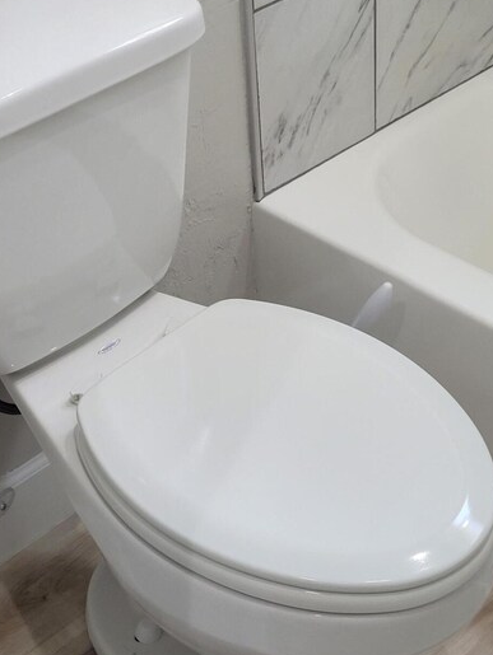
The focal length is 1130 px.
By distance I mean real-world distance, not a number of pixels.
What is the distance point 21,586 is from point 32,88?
2.55 ft

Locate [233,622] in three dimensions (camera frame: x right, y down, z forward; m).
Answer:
(-0.01, 0.28, 1.08)

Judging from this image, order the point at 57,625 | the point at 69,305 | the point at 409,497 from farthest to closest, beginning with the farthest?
1. the point at 57,625
2. the point at 69,305
3. the point at 409,497

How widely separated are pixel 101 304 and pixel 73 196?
165mm

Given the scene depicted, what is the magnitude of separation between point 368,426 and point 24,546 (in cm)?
69

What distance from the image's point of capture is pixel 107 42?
1.15 metres

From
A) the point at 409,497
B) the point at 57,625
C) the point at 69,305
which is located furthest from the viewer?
the point at 57,625

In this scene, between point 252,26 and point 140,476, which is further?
point 252,26

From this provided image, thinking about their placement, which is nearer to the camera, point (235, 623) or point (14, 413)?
point (235, 623)

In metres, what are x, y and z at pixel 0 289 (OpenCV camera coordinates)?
(-0.26, -0.04, 1.21)

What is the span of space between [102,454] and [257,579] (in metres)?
0.21

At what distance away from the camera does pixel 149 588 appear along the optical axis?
3.73 feet

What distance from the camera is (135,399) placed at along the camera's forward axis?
1197 millimetres

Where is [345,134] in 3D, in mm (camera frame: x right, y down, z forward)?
(148, -289, 1665)

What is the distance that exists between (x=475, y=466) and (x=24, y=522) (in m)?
0.75

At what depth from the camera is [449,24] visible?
1.72 metres

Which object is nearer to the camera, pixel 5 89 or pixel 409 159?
pixel 5 89

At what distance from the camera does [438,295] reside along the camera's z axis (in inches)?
56.3

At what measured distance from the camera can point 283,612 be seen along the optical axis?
1.05 meters

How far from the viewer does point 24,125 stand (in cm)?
111

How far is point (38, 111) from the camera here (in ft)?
3.64

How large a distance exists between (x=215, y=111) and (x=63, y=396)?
455 mm

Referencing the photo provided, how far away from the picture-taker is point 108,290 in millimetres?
1332
